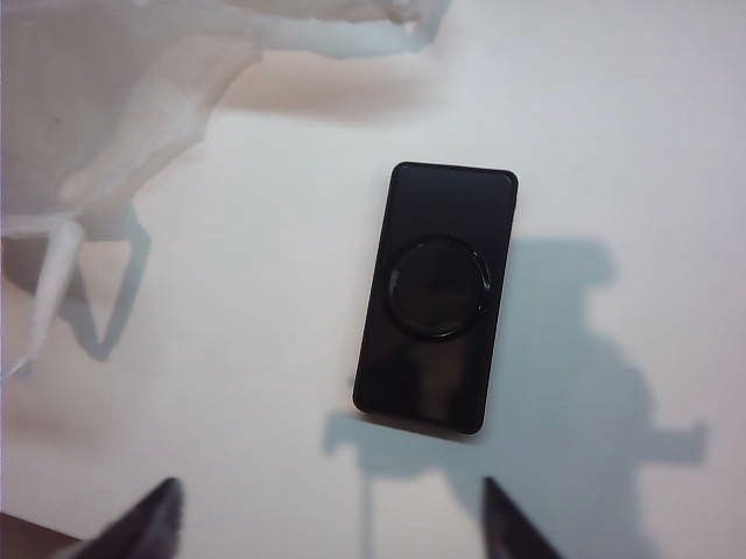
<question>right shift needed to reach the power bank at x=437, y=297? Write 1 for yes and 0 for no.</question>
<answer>1</answer>
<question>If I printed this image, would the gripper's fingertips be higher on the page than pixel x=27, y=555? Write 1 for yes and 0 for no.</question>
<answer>1</answer>
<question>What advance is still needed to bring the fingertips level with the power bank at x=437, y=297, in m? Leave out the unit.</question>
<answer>0.171</answer>
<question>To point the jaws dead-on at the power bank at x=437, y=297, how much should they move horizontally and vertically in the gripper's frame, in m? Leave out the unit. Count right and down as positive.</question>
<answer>0.036, 0.073</answer>
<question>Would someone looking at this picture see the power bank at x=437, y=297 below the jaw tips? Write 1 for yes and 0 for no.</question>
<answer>0</answer>
